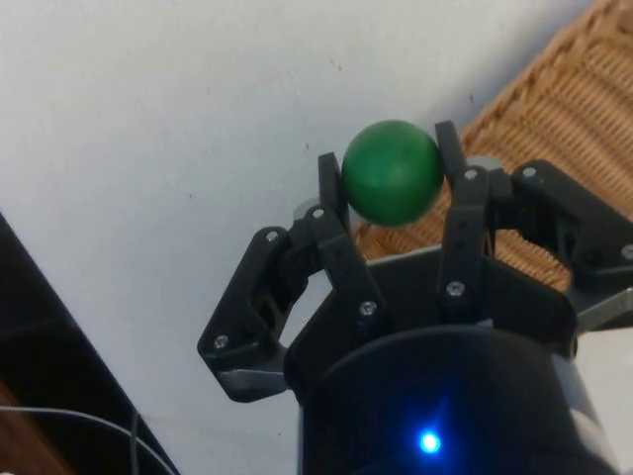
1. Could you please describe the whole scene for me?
A black robotic gripper with a glowing blue light is holding a green ball between its two fingers. Beneath it is a white surface with a tan wicker basket at the right, and a dark area with a thin pale cable is visible at the lower left.
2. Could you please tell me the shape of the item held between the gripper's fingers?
The item held between the fingers is round, like a sphere.
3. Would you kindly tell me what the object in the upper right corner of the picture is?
It looks like a woven wicker basket.
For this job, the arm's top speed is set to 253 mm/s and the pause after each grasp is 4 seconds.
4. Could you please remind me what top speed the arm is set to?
The arm's top speed is set to 253 mm/s.
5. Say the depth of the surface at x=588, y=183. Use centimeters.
44.9 cm
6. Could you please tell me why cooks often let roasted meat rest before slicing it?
Resting helps the meat keep more of its juices when it is sliced.
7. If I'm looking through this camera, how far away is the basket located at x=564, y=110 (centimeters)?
41.2 cm
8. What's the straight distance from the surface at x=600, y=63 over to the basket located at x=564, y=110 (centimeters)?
3.6 cm
